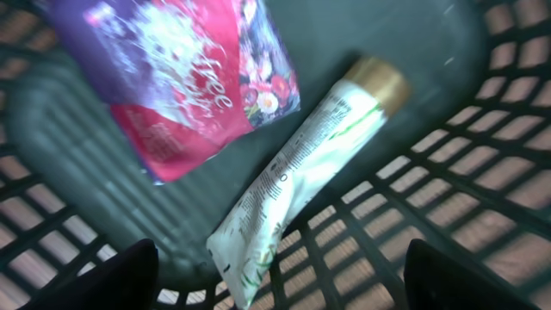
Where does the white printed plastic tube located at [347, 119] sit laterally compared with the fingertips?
2.0 in right, roughly.
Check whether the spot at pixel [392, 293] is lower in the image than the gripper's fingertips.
Yes.
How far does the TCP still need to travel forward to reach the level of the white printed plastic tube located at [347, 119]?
About 4.6 in along the axis.
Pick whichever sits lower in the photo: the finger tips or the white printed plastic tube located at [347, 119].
The finger tips are lower in the photo.
